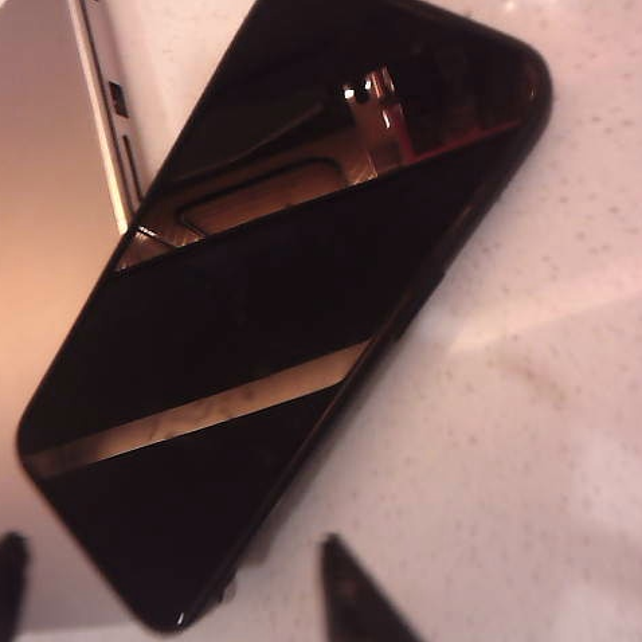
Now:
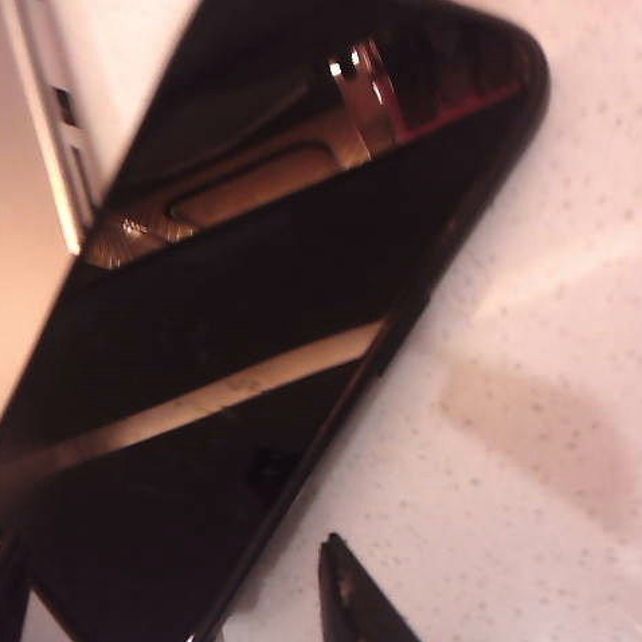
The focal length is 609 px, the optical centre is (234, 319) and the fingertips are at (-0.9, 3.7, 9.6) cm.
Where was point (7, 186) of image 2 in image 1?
[61, 168]
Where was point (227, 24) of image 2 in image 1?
[270, 37]
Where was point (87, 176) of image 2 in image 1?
[135, 165]
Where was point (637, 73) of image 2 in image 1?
[629, 91]
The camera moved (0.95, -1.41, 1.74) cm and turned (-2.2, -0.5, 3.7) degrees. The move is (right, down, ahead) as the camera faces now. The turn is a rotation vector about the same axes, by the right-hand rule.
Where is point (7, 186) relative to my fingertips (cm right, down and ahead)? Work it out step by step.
Match in image 1: (61, 168)
Lens distortion: small
With the camera's turn undone = (61, 168) rotated by (2.2, 0.5, -3.7) degrees = (55, 155)
Parallax in x = 55 - 7 = 48 px
Pixels from centre = 55 - 234 = -179 px
Depth = (focal length * move right - pixels from centre * move ahead) / parallax = (609 * 0.95 - (-179) * 1.74) / 48 = (578.55 - (-311.46)) / 48 = 890.01 / 48 = 18.5 cm
Right of the camera = (x - centre x) * depth / focal length = (7 - 234) * 18.5 / 609 = -6.9 cm
Down from the camera = (y - centre y) * depth / focal length = (186 - 319) * 18.5 / 609 = -4.0 cm
From the fingertips = (right, down, depth) - fingertips = (-6.9, -4.0, 18.5) - (-0.9, 3.7, 9.6) = (-6.0, -7.7, 8.9) cm
Between the fingers? no
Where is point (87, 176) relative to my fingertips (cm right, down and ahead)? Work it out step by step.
Match in image 1: (135, 165)
Lens distortion: small
With the camera's turn undone = (135, 165) rotated by (2.2, 0.5, -3.7) degrees = (129, 147)
Parallax in x = 129 - 87 = 42 px
Pixels from centre = 129 - 234 = -105 px
Depth = (focal length * move right - pixels from centre * move ahead) / parallax = (609 * 0.95 - (-105) * 1.74) / 42 = (578.55 - (-182.7)) / 42 = 761.25 / 42 = 18.1 cm
Right of the camera = (x - centre x) * depth / focal length = (87 - 234) * 18.1 / 609 = -4.4 cm
Down from the camera = (y - centre y) * depth / focal length = (176 - 319) * 18.1 / 609 = -4.3 cm
From the fingertips = (right, down, depth) - fingertips = (-4.4, -4.3, 18.1) - (-0.9, 3.7, 9.6) = (-3.5, -8.0, 8.5) cm
Between the fingers? no
